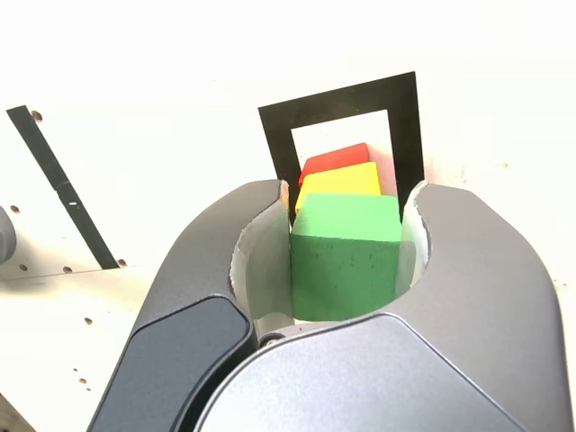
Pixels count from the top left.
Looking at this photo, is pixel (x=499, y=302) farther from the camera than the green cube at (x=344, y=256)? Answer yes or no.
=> no
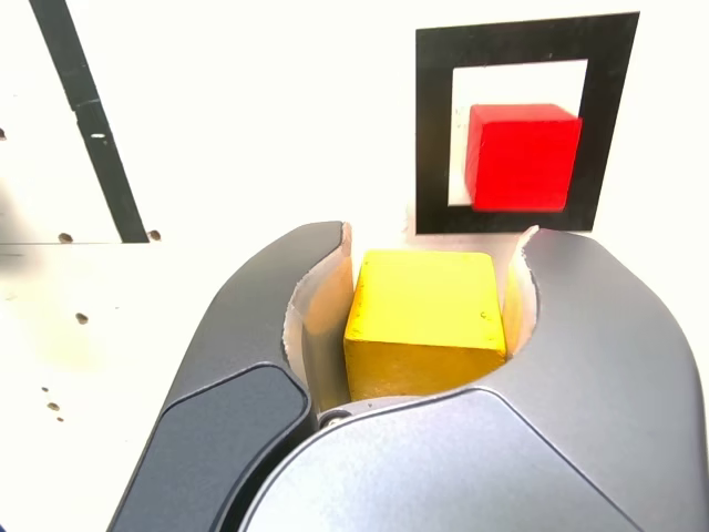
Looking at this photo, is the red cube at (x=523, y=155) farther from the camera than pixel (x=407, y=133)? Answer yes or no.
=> no
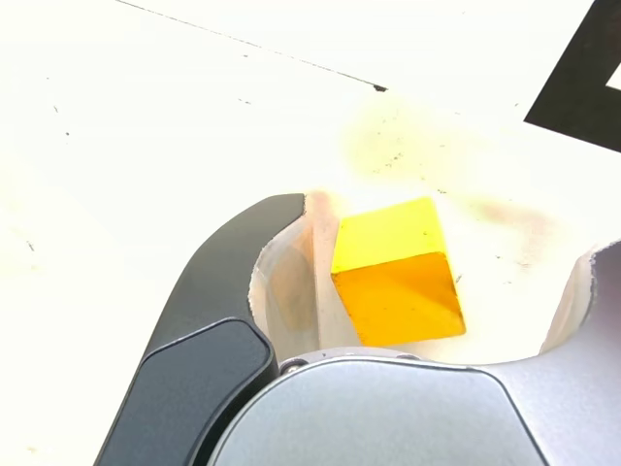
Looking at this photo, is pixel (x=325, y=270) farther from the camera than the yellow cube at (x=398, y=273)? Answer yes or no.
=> yes
